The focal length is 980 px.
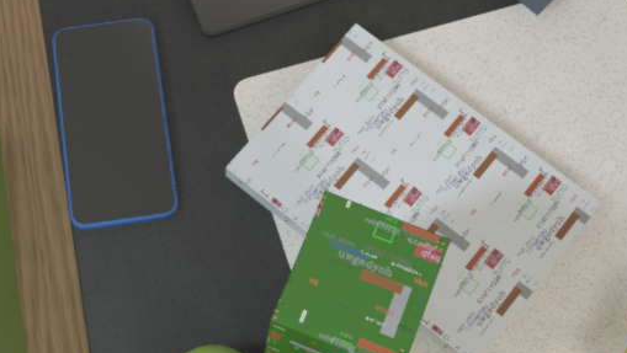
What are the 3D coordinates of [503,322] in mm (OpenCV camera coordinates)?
(128, 99, 673)

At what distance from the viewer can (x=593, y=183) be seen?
0.734 meters

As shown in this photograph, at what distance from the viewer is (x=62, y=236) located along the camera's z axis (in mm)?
1591

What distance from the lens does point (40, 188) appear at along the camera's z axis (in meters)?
1.616

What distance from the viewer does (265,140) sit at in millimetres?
705

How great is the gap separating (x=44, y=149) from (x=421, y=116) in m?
1.064

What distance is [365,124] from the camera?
0.715 meters

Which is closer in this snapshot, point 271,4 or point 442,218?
point 442,218

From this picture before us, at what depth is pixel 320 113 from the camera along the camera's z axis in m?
0.715

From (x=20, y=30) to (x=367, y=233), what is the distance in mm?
1351

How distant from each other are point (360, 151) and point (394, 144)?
0.084 ft

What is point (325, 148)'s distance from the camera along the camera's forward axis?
0.706m

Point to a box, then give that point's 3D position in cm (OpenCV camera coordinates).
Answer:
[352, 303], at (2.0, 6.4, 49.7)

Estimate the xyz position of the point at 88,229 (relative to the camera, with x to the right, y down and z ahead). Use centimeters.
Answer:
(-16.1, 3.8, 69.1)

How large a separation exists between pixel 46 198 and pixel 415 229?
1206 millimetres

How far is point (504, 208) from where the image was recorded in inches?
27.60

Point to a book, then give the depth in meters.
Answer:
(421,178), 0.704 meters
